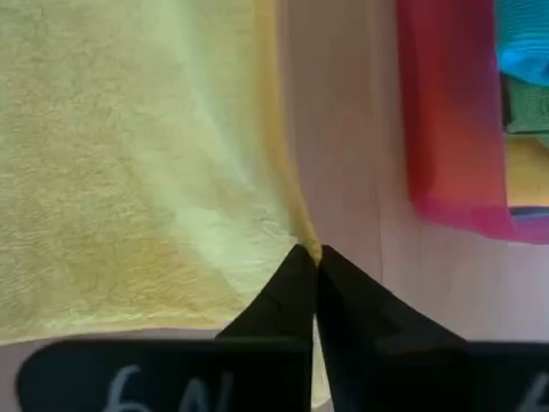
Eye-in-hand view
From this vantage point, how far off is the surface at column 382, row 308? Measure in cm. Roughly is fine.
Relative to the camera, the surface at column 382, row 308 sits at a depth of 7 cm.
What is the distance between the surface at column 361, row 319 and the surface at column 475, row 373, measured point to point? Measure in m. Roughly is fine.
The 3D distance between the surface at column 361, row 319 and the surface at column 475, row 373 comes to 0.03 m.
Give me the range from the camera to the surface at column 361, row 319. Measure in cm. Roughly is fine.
From where the picture was taken, the surface at column 361, row 319 is about 6 cm away.
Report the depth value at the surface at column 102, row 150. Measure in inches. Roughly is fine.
The distance between the lens and the surface at column 102, row 150 is 6 in.
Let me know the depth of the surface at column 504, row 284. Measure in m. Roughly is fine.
The camera sees the surface at column 504, row 284 at a depth of 0.25 m.
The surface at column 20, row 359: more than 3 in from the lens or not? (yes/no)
yes
